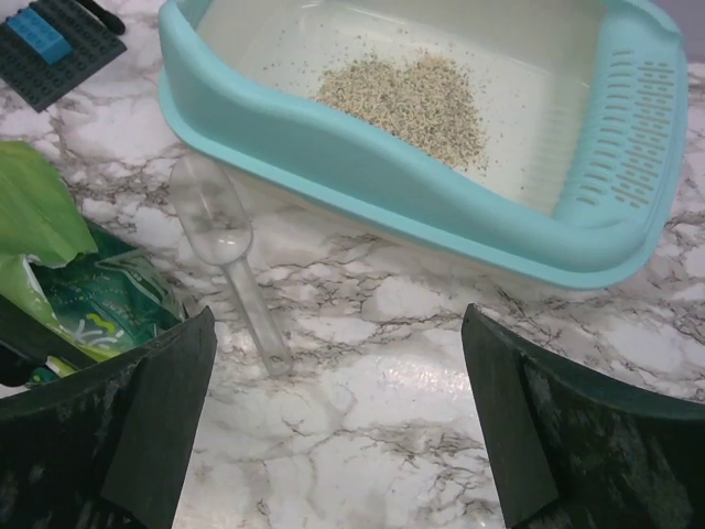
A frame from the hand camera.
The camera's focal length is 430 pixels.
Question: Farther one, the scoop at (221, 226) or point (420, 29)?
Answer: point (420, 29)

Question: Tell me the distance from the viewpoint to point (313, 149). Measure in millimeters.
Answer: 330 millimeters

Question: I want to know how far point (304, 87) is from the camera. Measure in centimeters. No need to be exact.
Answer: 50 centimeters

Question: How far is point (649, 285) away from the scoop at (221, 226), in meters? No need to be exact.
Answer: 0.45 meters

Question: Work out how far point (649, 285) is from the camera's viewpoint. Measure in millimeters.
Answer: 446 millimeters

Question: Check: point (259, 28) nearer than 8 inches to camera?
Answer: no

